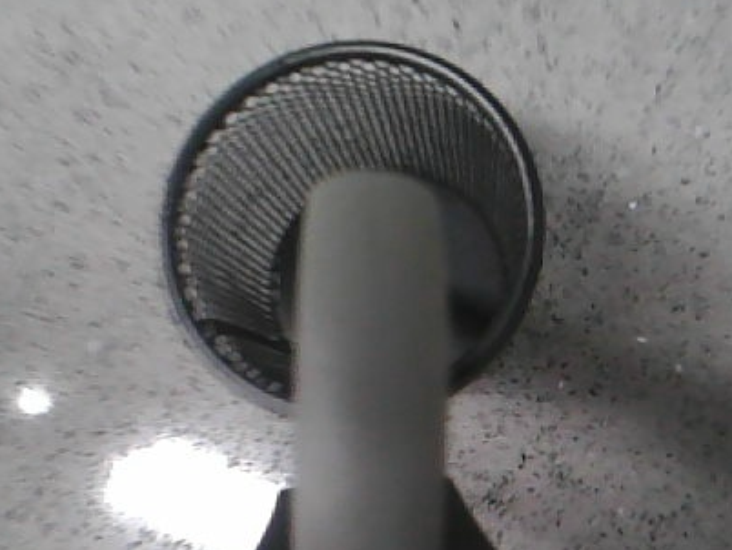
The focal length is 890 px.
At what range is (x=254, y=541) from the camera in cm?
28.9

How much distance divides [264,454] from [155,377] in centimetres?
4.7

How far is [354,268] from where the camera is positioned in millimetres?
70

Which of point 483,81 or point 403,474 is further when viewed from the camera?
point 483,81

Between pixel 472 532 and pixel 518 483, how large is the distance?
0.195m

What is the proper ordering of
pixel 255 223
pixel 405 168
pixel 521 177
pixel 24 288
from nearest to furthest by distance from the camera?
1. pixel 521 177
2. pixel 255 223
3. pixel 405 168
4. pixel 24 288

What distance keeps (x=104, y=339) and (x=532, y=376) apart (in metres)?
0.147

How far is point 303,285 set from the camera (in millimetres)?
74

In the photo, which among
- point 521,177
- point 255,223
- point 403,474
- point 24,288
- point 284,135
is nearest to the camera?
point 403,474

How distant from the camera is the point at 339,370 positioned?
0.225 ft

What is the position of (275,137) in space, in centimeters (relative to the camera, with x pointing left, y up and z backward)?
(2.4, 3.7, -24.1)

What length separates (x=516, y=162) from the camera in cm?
20.4

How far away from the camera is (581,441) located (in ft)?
0.931

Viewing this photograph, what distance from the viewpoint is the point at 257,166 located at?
9.74 inches

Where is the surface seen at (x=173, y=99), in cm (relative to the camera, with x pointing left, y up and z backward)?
(6.9, 6.3, -32.5)

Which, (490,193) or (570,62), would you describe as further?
(570,62)

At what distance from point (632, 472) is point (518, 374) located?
4.7 centimetres

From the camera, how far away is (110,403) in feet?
1.003

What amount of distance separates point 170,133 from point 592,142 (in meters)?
0.148

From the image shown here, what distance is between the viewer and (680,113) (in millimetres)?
297

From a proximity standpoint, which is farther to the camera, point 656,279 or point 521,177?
point 656,279

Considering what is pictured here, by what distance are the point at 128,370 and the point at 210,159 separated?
0.374 feet

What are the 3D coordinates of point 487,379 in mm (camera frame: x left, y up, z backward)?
(-40, -34, -291)
